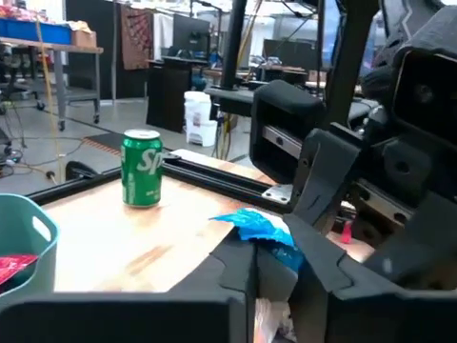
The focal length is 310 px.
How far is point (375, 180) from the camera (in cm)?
16.1
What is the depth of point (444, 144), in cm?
13.8
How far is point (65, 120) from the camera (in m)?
3.967
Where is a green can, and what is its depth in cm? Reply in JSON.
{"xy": [143, 146], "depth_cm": 47.8}
